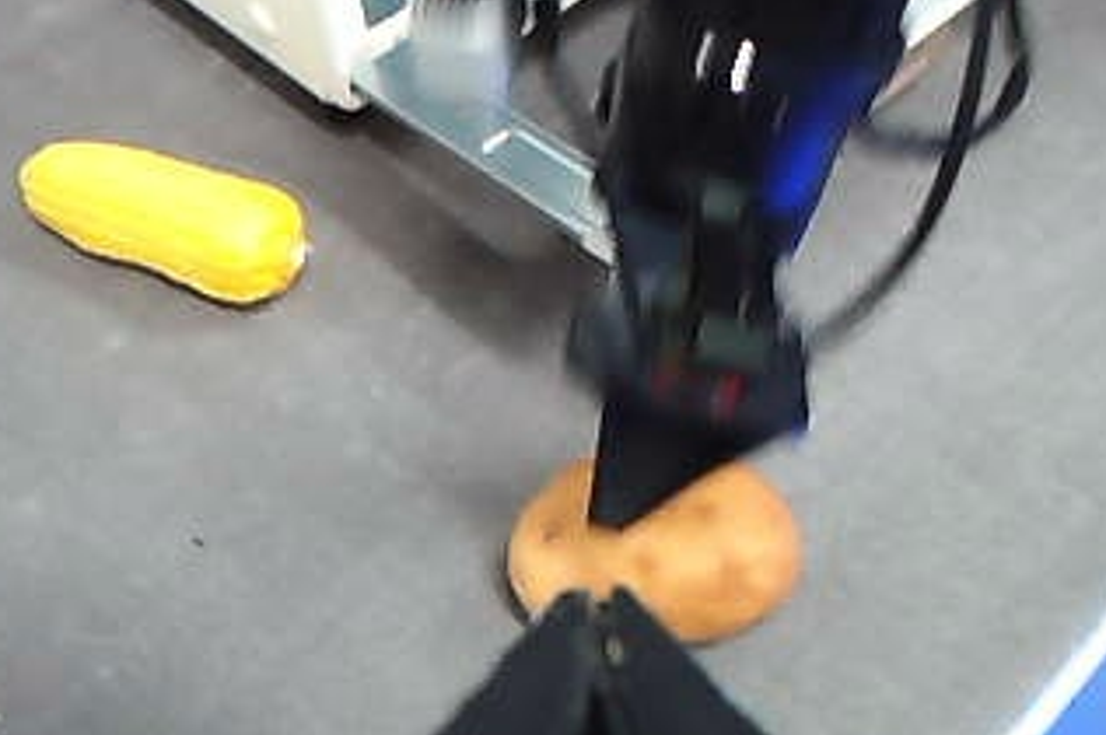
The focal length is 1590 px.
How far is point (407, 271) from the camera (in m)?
0.637
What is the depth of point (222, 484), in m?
0.574
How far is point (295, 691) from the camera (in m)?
0.519
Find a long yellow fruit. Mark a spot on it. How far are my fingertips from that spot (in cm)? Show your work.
Where the fingertips would meet: at (606, 702), depth ≈ 12.3 cm
Long yellow fruit: at (222, 232), depth ≈ 60.4 cm
Forward = object depth - fingertip depth = 60.4 - 12.3 = 48.1 cm
Right of the fingertips ≈ -14.2 cm
Down from the fingertips ≈ -6.3 cm
Total distance = √(forward² + right² + down²) = √(48.1² + (-14.2)² + (-6.3)²) = 50.5 cm
